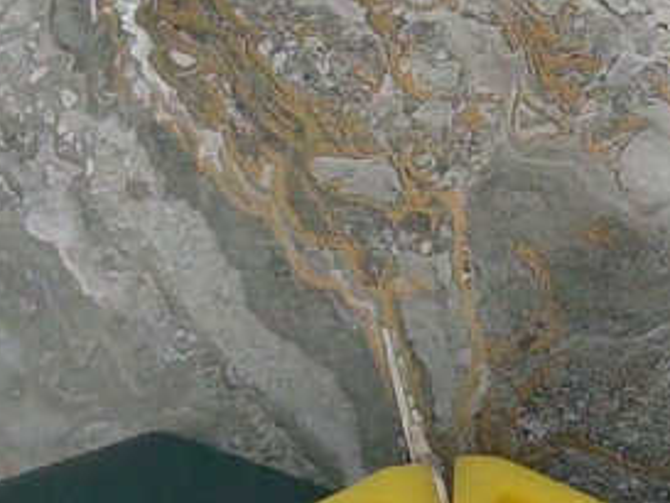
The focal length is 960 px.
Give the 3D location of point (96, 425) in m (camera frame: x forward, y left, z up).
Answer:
(0.184, 0.043, -0.031)

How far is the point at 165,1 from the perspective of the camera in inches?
7.19

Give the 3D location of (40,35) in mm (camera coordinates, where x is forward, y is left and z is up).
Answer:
(190, 57, 42)

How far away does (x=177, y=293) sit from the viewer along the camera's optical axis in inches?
7.09

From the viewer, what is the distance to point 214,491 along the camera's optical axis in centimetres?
15.3

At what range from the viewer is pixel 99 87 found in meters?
0.19

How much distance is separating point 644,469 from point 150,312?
0.09 m

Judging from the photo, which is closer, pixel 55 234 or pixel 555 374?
pixel 555 374

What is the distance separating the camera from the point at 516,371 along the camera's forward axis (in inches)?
6.36

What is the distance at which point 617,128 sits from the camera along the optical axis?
15.7cm

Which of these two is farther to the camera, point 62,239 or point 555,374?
point 62,239

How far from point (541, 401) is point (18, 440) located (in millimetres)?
97

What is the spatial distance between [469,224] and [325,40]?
0.141 feet

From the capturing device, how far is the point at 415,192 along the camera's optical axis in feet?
0.55

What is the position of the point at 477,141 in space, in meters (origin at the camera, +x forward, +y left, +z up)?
(0.164, -0.025, 0.019)

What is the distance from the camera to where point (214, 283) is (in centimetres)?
17.8

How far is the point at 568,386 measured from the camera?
159 millimetres

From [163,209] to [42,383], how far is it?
0.130 ft

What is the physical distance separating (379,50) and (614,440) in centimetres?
7.8

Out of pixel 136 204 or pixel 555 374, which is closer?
pixel 555 374

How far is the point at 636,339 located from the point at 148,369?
0.286 feet
